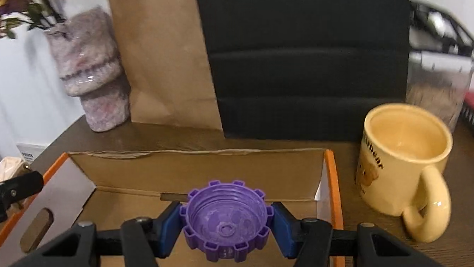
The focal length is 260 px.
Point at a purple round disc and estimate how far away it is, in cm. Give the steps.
Location: (227, 218)
Endpoints: (183, 220), (270, 221)
Size in the image = sqrt((270 - 183)**2 + (221 - 220)**2) = 87 px
Real size ~ 4.3 cm
Distance from the camera = focal length * real size / size in the image = 260 * 4.3 / 87 = 12.9 cm
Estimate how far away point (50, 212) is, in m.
0.265
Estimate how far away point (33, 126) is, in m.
0.834
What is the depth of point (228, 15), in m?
0.288
